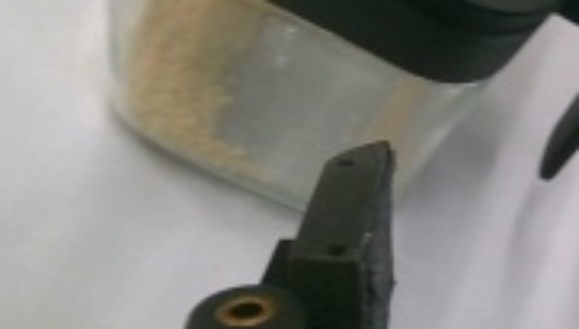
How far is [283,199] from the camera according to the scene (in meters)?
0.17

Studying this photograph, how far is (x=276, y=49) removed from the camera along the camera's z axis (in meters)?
0.13

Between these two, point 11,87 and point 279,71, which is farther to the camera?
point 11,87

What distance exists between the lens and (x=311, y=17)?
110 mm

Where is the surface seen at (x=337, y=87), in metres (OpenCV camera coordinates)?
(0.009, -0.014, 0.131)

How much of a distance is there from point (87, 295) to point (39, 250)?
0.01m

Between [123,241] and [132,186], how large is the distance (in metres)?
0.01

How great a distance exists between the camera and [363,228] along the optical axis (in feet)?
0.26

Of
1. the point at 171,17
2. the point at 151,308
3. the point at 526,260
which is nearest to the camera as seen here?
the point at 171,17

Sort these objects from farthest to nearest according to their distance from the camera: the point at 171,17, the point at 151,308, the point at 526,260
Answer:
1. the point at 526,260
2. the point at 151,308
3. the point at 171,17

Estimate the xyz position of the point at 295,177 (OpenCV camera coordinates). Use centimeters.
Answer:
(0.2, 0.3, 15.9)

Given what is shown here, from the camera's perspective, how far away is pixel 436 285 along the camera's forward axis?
0.17 metres

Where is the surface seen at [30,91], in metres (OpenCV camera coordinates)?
(-0.057, -0.016, 0.172)

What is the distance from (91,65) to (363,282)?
0.400ft

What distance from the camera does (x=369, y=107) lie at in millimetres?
132

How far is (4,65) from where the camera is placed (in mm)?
174

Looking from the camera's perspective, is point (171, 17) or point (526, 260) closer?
point (171, 17)

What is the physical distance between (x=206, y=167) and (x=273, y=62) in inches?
1.79

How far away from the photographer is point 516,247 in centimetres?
18.1

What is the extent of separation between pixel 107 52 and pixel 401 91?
3.35 inches

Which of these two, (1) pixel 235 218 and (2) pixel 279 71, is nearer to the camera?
(2) pixel 279 71

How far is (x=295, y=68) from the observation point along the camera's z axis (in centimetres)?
13.1
